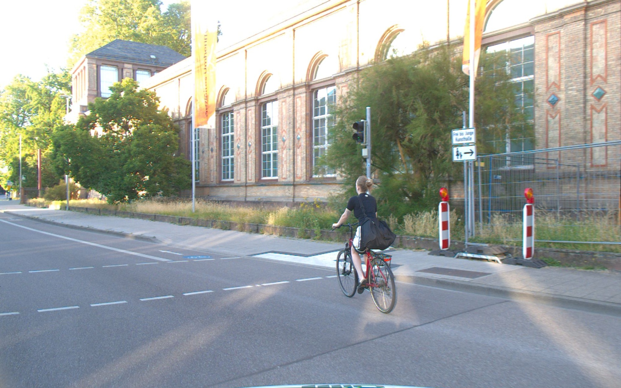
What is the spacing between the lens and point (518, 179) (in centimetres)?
1500

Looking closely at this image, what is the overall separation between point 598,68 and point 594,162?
2.57 metres

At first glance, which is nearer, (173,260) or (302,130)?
(173,260)

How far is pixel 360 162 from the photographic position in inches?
610

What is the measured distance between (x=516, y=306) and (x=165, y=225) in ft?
61.2

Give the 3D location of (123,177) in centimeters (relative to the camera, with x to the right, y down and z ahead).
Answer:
(-1193, -76, 3246)

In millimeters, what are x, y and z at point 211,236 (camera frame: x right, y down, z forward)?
(-3668, 1513, 18299)

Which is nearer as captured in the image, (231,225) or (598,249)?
(598,249)

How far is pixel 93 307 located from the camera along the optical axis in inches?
283

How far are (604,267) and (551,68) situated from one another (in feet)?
27.6

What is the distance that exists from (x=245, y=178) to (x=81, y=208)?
50.2 feet

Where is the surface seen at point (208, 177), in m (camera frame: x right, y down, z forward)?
(-7.13, -0.86, 34.71)

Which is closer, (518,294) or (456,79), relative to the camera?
(518,294)

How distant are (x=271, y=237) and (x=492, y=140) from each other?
7.43 m

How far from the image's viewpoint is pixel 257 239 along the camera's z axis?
17006mm

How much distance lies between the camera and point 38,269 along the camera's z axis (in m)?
10.8

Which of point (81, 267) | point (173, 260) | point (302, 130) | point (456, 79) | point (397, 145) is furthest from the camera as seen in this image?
point (302, 130)

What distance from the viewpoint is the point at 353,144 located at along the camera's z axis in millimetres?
15798

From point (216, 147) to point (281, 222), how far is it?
17697 millimetres

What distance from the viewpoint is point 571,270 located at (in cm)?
960

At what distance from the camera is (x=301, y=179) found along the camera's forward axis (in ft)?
87.1

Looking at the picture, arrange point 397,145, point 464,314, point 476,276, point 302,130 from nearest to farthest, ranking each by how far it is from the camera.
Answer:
point 464,314 < point 476,276 < point 397,145 < point 302,130

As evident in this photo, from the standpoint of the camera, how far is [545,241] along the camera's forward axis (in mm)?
10591
